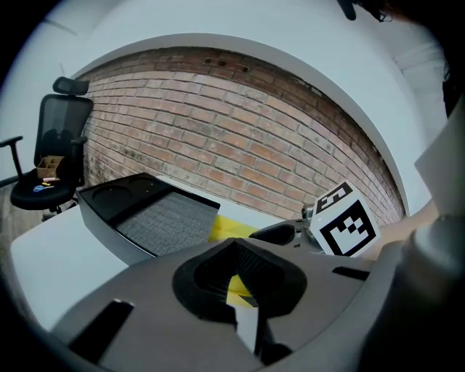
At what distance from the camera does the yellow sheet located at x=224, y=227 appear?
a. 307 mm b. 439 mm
a. 307 mm
